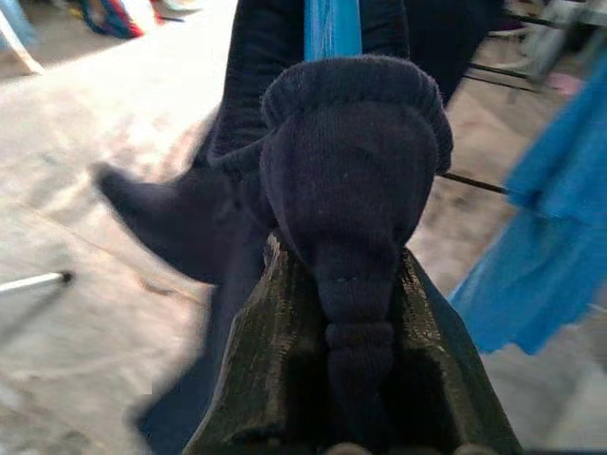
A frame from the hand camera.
> What's the depth to the point at (64, 257)? Answer in cm. Leave out the unit.
96.0
> Assess if the point at (41, 227) is at a larger distance from the camera than the point at (422, 330). (yes/no)
yes
> Looking at this photo, would you say the point at (251, 362) is nearer to the camera than the point at (124, 365)? (yes/no)
yes
> Camera distance of the point at (439, 118)? Answer in cm. Leave out the unit.
7.0
> What is the depth value of the point at (280, 194)? Answer in cm. Leave out the unit.
6.5
